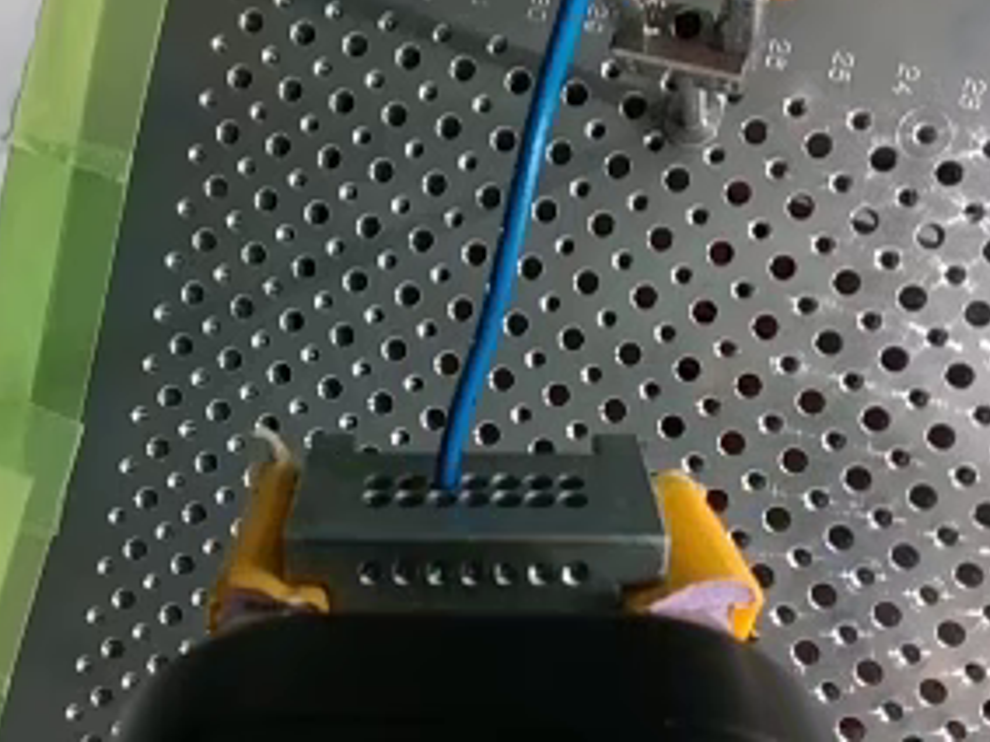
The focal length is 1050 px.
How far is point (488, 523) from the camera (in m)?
0.114
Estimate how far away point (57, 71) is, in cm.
39.6
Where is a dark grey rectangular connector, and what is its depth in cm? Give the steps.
Pixel: (529, 540)
Opposite edges: (288, 523), (659, 523)
Span in pixels = 659 − 288 = 371 px
Actual span ≈ 4.0 cm
Distance from the camera = focal length × actual span ÷ span in pixels = 1050 × 4.0 ÷ 371 = 11.3 cm
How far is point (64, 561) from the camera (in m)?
0.408
